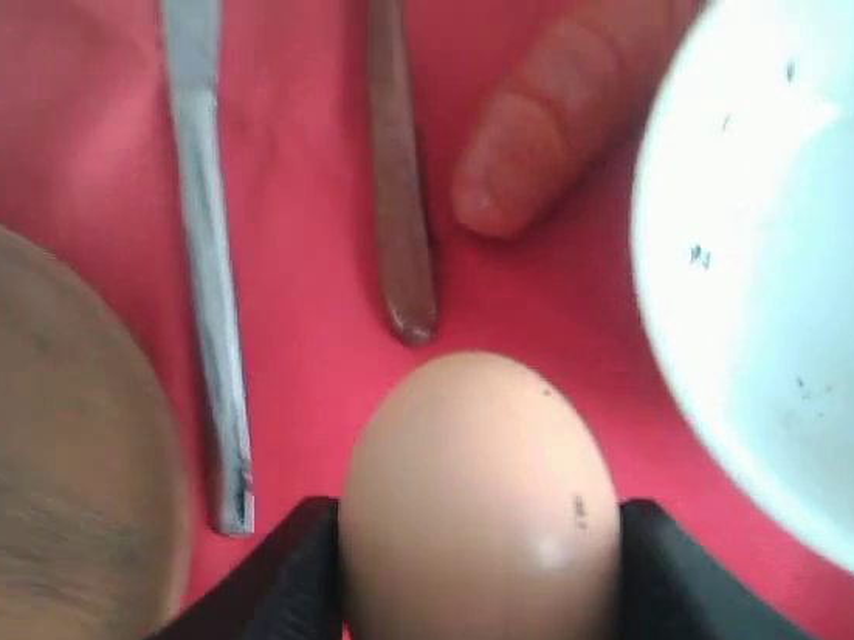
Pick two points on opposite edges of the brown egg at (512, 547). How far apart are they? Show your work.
Physical size ≈ 3.7 cm
Edge pixels: (341, 547), (619, 547)
Apparent size = 619 − 341 = 278 px
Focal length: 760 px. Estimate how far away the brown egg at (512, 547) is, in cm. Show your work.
Depth = focal length × physical size ÷ apparent size = 760 × 3.7 ÷ 278 = 10.1 cm
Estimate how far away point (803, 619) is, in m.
0.185
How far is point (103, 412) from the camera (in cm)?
19.1
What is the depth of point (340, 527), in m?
0.108
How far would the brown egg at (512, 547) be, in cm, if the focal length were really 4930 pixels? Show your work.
Depth = focal length × physical size ÷ apparent size = 4930 × 3.7 ÷ 278 = 65.6 cm
